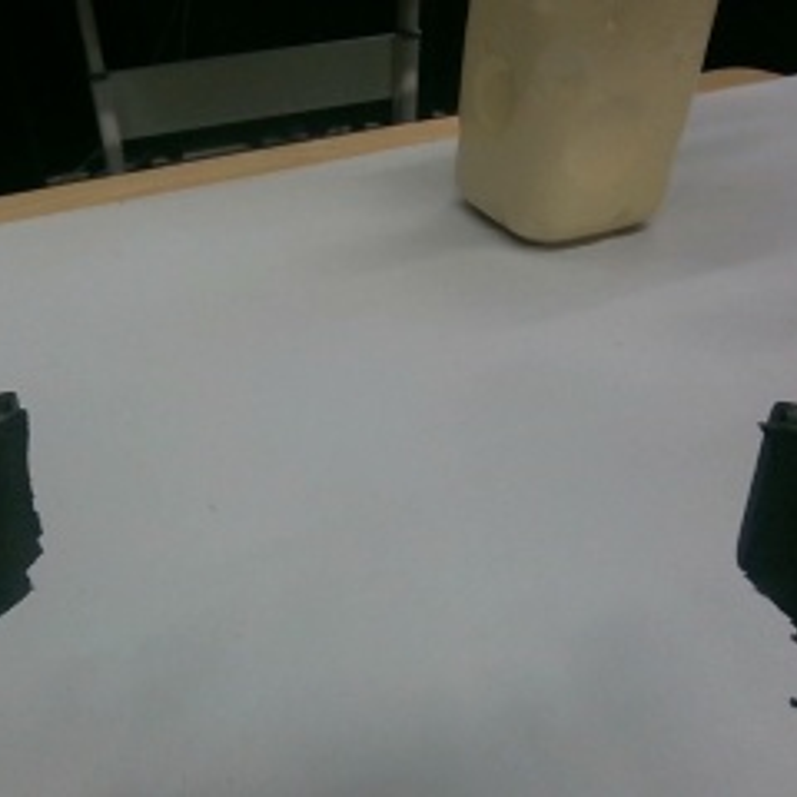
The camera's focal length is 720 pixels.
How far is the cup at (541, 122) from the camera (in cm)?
31.5
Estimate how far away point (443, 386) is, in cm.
25.6
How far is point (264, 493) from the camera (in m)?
0.218
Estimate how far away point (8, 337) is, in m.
0.292
